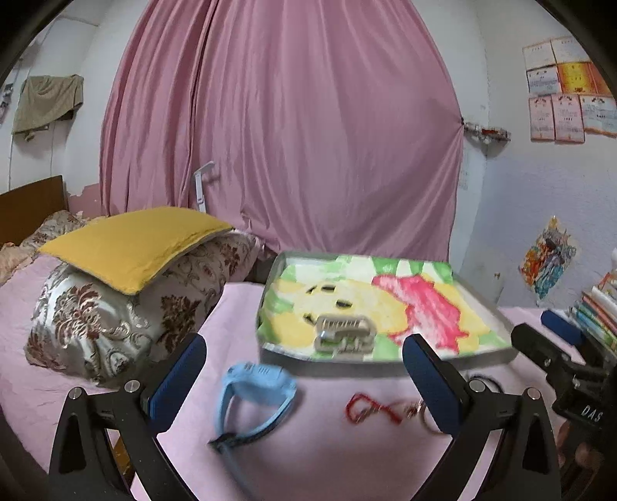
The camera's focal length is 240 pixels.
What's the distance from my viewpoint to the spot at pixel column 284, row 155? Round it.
118 cm
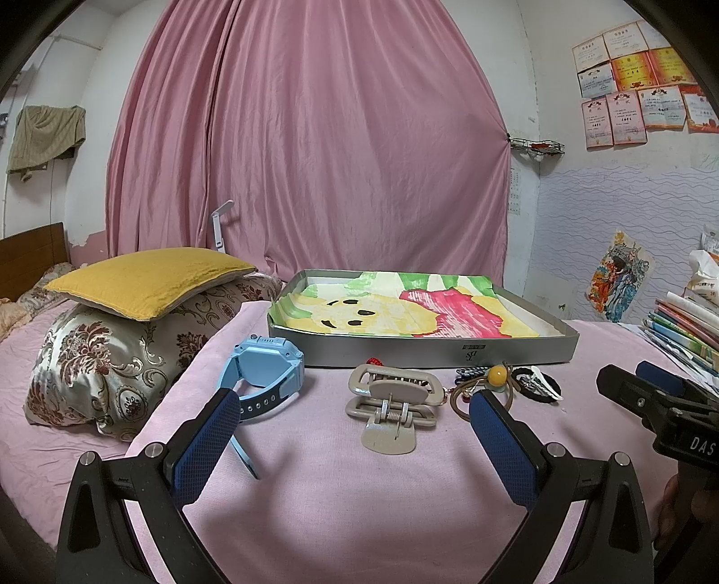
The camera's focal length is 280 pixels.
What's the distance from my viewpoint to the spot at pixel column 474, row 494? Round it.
12 cm
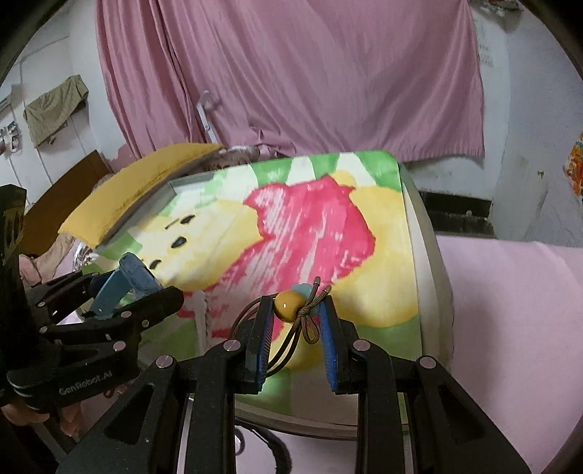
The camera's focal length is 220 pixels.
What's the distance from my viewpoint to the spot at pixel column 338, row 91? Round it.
87 cm
